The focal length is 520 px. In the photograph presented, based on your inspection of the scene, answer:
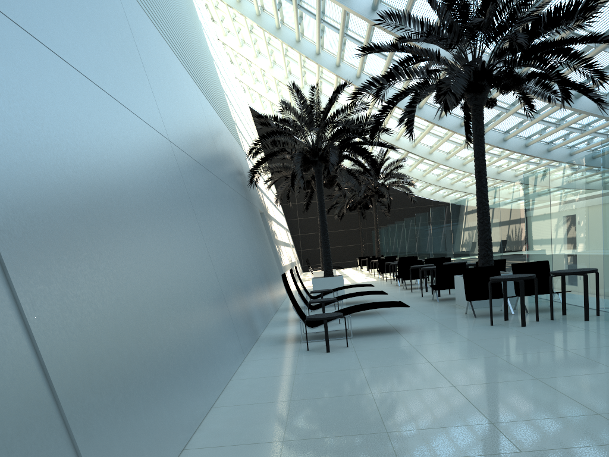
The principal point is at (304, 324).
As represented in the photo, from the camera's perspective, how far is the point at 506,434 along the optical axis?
3.80m

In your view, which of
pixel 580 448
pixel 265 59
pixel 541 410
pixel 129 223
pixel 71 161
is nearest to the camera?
pixel 580 448

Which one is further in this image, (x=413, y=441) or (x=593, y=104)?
(x=593, y=104)

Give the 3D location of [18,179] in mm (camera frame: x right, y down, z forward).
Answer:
(-1631, -831, 2960)

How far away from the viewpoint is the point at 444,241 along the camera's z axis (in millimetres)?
18855

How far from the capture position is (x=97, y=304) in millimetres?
3450

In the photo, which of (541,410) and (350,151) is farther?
(350,151)

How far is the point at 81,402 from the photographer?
9.41 feet

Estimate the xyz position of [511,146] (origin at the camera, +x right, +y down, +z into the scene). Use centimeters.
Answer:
(872, -750, 2181)

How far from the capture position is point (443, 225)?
61.6 feet

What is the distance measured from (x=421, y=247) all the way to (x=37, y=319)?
66.5ft

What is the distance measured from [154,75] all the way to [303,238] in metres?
33.5

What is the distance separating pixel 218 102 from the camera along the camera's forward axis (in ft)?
54.0

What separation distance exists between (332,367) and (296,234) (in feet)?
116

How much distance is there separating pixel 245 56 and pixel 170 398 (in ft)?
90.0

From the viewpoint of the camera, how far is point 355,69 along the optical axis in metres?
21.6

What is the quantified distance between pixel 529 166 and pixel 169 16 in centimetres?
2069

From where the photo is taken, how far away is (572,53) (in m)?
10.2

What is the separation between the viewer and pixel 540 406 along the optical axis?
432cm

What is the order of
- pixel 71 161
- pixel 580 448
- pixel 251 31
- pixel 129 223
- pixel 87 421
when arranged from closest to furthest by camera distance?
pixel 87 421, pixel 580 448, pixel 71 161, pixel 129 223, pixel 251 31

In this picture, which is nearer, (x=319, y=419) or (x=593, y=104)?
(x=319, y=419)

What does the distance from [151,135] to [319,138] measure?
11.5m

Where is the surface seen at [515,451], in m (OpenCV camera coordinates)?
(1.42, 0.85, 3.49)
